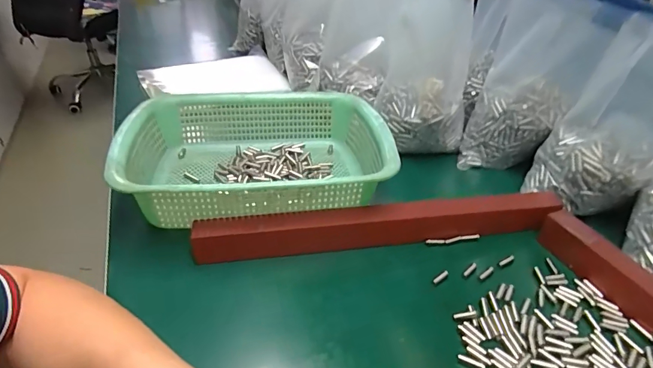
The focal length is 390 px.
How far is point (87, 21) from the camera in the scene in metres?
2.016

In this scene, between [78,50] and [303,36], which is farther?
[78,50]

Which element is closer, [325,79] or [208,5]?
[325,79]

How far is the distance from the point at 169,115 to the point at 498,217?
1.376 feet

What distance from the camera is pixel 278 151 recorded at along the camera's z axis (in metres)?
0.554

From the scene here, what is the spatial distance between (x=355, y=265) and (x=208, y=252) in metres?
0.146

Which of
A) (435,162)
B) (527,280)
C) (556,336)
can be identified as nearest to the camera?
(556,336)

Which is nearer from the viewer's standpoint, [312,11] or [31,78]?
[312,11]

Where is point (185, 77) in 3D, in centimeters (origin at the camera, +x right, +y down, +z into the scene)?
(-28.0, -21.1, 78.2)

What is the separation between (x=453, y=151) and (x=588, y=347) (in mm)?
314

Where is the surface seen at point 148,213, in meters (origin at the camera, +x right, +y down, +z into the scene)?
(-0.175, 0.029, 0.386)

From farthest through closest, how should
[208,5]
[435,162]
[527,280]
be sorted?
[208,5] → [435,162] → [527,280]

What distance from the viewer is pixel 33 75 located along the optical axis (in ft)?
7.114

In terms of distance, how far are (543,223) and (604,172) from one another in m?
0.083

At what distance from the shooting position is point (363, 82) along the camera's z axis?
2.003ft

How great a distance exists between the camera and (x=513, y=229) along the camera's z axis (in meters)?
0.448

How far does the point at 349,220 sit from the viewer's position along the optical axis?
404mm

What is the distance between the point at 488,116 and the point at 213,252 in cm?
39.5

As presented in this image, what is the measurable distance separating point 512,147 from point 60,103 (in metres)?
2.544

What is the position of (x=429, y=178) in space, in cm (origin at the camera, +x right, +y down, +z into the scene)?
(15.3, -0.8, 58.3)

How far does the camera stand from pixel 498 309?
0.362 meters

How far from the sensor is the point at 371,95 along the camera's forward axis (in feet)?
2.004

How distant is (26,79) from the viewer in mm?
2178
